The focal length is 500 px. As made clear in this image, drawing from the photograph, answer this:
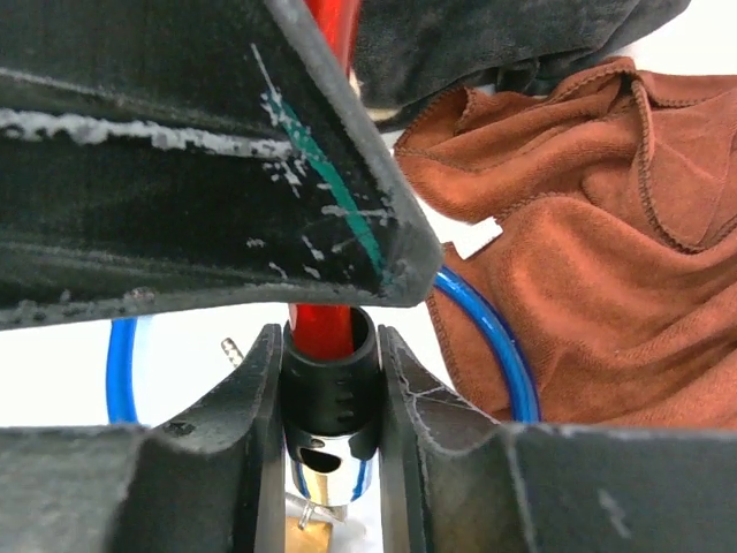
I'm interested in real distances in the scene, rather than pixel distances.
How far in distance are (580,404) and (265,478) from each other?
17.8cm

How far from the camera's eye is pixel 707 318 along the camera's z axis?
8.68 inches

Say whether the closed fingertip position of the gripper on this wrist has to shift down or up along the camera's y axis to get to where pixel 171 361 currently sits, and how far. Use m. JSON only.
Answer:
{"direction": "down", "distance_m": 0.024}

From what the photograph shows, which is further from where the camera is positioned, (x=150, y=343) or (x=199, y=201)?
(x=150, y=343)

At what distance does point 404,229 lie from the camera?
0.08m

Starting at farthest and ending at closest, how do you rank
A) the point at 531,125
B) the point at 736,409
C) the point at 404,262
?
the point at 531,125
the point at 736,409
the point at 404,262

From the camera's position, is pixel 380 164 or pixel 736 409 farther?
pixel 736 409

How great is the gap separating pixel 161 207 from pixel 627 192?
0.846ft

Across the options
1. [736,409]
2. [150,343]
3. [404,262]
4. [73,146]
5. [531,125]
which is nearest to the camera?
[73,146]

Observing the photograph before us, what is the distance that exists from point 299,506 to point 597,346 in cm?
14.3

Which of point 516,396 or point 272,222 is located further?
point 516,396

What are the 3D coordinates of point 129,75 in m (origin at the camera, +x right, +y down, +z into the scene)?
(-0.026, -0.022, 0.053)

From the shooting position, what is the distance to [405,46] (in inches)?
11.08

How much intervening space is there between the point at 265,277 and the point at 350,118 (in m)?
0.03

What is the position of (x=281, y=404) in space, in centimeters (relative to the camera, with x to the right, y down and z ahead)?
(-1.8, 2.7, 10.2)

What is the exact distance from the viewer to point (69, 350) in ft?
0.80

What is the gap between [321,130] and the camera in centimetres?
6.4

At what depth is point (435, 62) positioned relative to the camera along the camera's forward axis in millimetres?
291

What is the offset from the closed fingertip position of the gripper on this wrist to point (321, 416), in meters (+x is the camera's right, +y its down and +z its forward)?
(0.000, 0.012, -0.045)

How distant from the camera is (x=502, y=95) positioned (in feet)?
1.03

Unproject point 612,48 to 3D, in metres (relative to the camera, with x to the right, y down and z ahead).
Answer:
(0.157, -0.147, 0.328)

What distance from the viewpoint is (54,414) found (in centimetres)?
22.4

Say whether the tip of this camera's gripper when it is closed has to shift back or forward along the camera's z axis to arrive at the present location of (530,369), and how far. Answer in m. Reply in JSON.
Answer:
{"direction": "forward", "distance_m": 0.077}

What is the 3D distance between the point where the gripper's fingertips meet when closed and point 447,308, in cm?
11.1

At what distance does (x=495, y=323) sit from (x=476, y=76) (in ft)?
0.52

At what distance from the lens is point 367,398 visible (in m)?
0.11

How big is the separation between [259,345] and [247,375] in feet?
0.07
